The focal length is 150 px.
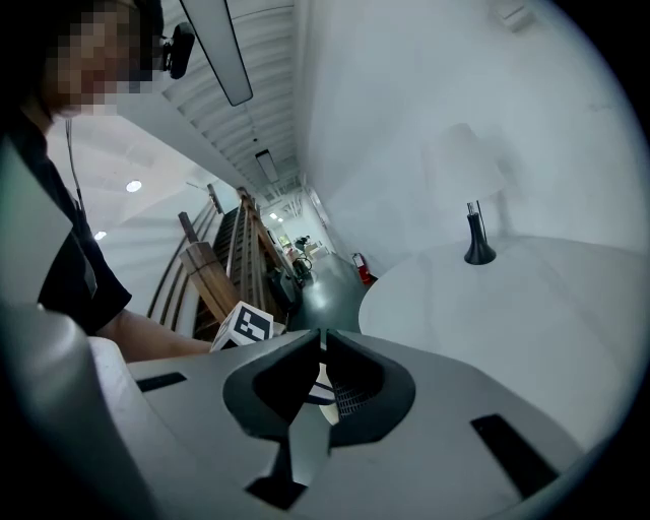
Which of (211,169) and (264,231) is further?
(264,231)

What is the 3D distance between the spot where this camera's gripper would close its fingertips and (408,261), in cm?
58.4

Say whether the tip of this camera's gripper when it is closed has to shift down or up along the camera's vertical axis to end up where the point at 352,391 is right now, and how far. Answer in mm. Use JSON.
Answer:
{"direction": "down", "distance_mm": 30}

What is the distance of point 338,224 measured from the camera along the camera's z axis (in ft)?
8.116

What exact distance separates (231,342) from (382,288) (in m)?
0.470

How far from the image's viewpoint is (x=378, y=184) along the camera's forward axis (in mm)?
966

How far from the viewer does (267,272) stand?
91.73 inches

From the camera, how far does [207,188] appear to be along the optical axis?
13.055ft

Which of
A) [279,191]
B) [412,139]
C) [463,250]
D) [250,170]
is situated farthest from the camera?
[279,191]

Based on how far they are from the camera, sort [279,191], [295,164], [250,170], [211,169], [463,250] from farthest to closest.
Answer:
[279,191]
[295,164]
[250,170]
[211,169]
[463,250]

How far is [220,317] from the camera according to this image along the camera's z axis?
0.837 meters

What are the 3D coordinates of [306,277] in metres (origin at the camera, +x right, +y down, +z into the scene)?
(-0.456, 0.534, 3.743)

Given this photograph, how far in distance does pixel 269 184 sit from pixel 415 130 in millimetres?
3768

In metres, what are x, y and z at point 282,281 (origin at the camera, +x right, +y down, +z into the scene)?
(-0.642, 0.394, 2.284)

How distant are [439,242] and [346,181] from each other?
1.039 meters

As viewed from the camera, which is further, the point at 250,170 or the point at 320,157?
the point at 250,170

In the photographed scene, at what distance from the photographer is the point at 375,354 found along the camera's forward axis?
6.9cm

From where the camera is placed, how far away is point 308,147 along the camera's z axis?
1.867 m

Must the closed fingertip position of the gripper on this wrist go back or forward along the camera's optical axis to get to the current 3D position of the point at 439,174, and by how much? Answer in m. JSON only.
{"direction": "forward", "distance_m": 0.400}

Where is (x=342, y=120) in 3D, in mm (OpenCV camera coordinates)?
(131, -980, 881)

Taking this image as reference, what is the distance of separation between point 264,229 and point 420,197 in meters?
2.714

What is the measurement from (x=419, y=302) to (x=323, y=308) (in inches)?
74.23

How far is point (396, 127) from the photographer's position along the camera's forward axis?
1.823ft

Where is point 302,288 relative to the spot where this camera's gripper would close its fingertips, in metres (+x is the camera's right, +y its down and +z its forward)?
(-0.470, 0.642, 3.074)

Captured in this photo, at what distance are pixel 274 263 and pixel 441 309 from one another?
281.3cm

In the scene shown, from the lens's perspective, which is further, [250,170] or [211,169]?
[250,170]

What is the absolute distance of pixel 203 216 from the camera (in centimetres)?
327.5
